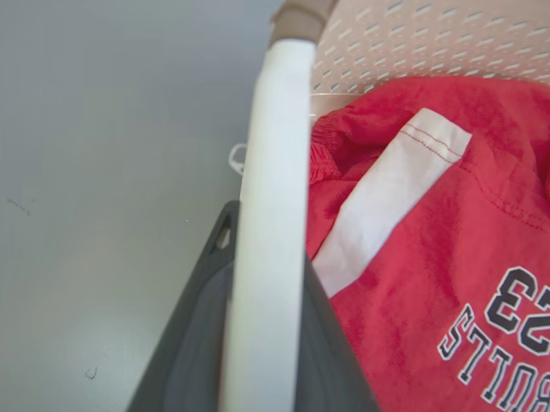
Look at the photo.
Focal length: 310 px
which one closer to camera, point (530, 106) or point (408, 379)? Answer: point (408, 379)
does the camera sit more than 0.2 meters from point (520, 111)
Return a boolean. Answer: false
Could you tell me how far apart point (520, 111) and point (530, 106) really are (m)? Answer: 0.008
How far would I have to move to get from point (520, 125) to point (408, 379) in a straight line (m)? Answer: 0.127
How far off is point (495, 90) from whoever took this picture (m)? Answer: 0.151
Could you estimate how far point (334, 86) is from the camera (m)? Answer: 0.155
